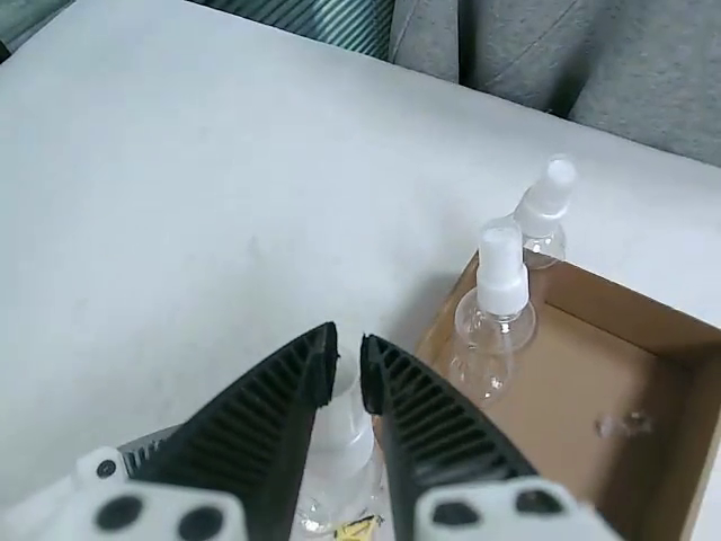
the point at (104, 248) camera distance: 39 centimetres.
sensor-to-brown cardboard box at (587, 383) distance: 32 centimetres.
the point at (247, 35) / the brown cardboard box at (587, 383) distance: 44 centimetres.
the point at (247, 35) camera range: 51 centimetres.
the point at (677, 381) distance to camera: 31 centimetres.
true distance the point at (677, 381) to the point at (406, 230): 20 centimetres.
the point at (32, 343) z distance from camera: 36 centimetres.
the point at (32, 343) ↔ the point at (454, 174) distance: 33 centimetres.
